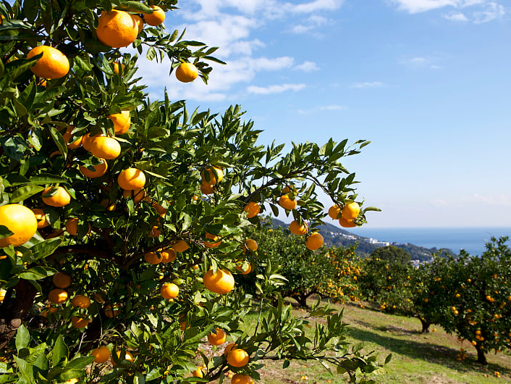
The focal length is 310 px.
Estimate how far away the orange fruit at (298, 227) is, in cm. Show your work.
Edge pixels: (288, 227), (307, 227)
Physical span ≈ 16.1 cm
Span in pixels = 307 - 288 = 19 px
Distance = focal length × physical span / span in pixels = 310 × 16.1 / 19 = 262.7 cm
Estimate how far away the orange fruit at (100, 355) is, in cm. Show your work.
Edge pixels: (91, 354), (110, 354)
Physical span ≈ 13.9 cm
Span in pixels = 110 - 91 = 19 px
Distance = focal length × physical span / span in pixels = 310 × 13.9 / 19 = 226.8 cm
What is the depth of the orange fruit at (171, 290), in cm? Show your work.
Edge pixels: (160, 291), (179, 291)
Physical span ≈ 13.9 cm
Span in pixels = 179 - 160 = 19 px
Distance = focal length × physical span / span in pixels = 310 × 13.9 / 19 = 226.8 cm
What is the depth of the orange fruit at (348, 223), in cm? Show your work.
Edge pixels: (338, 221), (356, 225)
Physical span ≈ 14.7 cm
Span in pixels = √((356 - 338)² + (225 - 221)²) = 18 px
Distance = focal length × physical span / span in pixels = 310 × 14.7 / 18 = 253.2 cm
